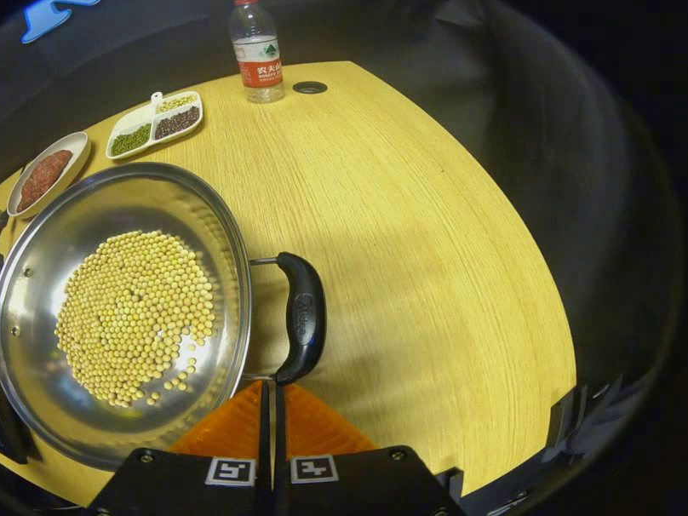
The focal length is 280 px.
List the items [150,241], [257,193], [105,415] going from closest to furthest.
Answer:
[105,415] < [150,241] < [257,193]

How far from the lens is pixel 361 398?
174mm

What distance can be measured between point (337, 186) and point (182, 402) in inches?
10.00

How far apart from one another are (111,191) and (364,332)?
26.2cm

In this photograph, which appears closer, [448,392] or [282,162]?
[448,392]

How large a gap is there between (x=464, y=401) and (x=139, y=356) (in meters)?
0.266

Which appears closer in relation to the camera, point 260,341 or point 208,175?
point 260,341

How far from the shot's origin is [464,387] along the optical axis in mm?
182

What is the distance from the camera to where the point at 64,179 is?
22.0cm

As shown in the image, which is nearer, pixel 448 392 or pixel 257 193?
pixel 448 392

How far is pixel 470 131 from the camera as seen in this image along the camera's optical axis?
544 mm

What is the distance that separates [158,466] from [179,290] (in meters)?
0.172

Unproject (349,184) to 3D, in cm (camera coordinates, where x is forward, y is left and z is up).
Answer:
(26.4, -0.8, 8.2)

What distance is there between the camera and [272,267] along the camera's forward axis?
0.214 m

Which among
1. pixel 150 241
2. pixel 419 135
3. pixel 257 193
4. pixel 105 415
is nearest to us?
pixel 105 415

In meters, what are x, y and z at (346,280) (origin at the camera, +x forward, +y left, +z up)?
(0.215, -0.003, -0.020)

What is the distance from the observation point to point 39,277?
0.144m

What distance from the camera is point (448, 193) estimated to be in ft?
0.885

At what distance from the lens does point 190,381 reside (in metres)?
0.158

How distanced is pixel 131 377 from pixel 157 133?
35.7 centimetres

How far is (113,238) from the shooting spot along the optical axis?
0.194m

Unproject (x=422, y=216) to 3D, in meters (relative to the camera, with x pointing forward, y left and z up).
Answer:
(0.252, -0.077, 0.044)

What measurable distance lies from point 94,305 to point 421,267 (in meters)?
0.296
